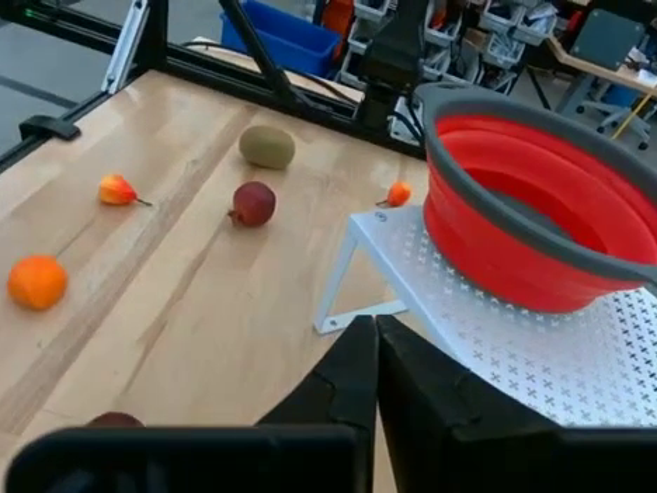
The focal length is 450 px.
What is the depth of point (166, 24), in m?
0.677
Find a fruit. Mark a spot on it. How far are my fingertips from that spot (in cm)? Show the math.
Where the fingertips would meet: at (371, 332), depth ≈ 10.9 cm
Fruit: at (37, 280), depth ≈ 35.6 cm
Forward = object depth - fingertip depth = 35.6 - 10.9 = 24.7 cm
Right of the fingertips ≈ -24.1 cm
Down from the fingertips ≈ 0.2 cm
Distance = √(forward² + right² + down²) = √(24.7² + (-24.1)² + 0.2²) = 34.5 cm
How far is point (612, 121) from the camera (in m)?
3.524
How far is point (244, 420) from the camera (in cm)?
34.6
